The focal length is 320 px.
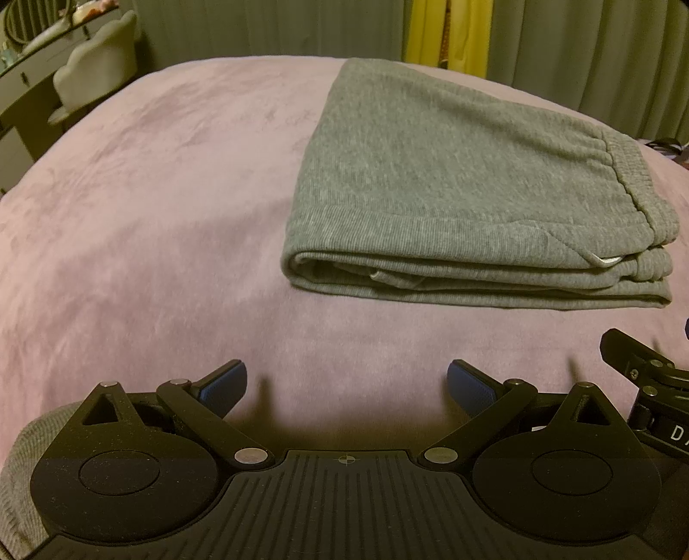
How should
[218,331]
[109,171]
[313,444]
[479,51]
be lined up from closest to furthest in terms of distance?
1. [313,444]
2. [218,331]
3. [109,171]
4. [479,51]

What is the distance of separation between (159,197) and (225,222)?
9.7 cm

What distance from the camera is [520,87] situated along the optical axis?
0.896 m

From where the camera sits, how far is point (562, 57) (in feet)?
2.399

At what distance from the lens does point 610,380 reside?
173 millimetres

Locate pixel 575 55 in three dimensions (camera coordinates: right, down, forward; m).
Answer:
(0.818, -0.811, 0.699)

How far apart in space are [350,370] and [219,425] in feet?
0.386

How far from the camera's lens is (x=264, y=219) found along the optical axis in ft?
0.792

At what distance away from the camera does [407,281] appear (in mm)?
189

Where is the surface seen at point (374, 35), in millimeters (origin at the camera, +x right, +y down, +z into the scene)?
(96, -866, 883)

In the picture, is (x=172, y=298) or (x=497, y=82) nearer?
(x=172, y=298)

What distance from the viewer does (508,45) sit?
2.520ft

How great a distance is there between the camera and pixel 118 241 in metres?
0.233

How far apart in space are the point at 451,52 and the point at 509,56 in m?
0.214

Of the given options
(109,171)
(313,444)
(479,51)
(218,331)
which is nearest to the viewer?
(313,444)

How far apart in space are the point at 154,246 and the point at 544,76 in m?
1.281

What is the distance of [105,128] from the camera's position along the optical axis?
14.33 inches

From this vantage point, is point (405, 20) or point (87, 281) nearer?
point (87, 281)

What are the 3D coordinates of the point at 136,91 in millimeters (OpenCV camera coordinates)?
(-412, -373, 441)

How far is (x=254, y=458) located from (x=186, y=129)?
41.2cm

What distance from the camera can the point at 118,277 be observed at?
210 mm

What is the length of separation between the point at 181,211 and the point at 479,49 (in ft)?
3.500

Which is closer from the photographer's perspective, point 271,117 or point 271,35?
point 271,117
